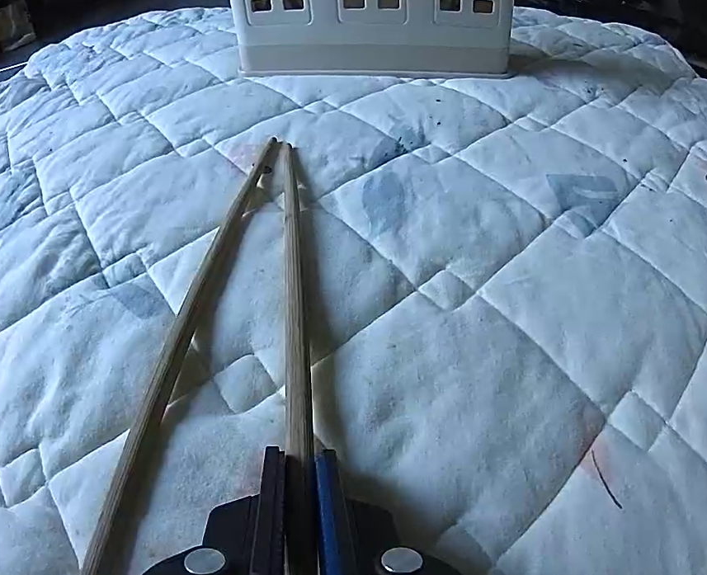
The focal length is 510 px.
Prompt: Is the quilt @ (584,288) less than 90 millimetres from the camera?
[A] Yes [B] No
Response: B

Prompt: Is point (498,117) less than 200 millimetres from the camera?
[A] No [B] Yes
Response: A

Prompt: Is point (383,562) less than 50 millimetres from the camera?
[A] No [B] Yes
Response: A

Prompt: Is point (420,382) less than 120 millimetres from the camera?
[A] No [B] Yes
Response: A

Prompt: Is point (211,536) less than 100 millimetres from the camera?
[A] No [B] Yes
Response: B

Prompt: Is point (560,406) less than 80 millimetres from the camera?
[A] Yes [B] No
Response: B

